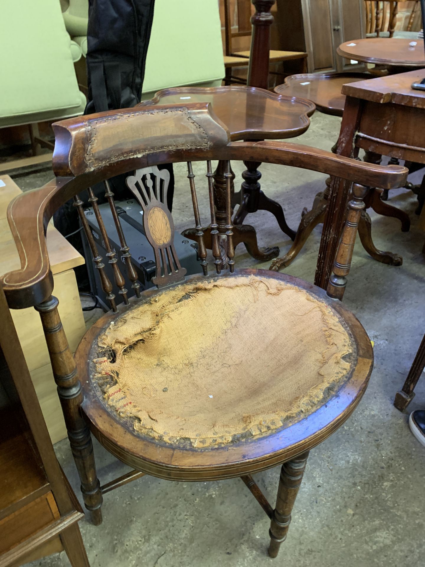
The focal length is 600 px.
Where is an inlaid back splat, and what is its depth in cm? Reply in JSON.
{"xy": [157, 222], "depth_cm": 113.8}
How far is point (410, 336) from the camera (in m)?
1.668
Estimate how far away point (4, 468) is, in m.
0.942
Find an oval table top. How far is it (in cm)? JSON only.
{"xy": [245, 109], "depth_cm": 159.4}
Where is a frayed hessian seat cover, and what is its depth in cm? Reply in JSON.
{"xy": [221, 359], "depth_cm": 105.1}
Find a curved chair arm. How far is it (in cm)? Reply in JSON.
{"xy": [323, 162], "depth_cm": 106.3}
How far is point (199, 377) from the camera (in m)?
1.017
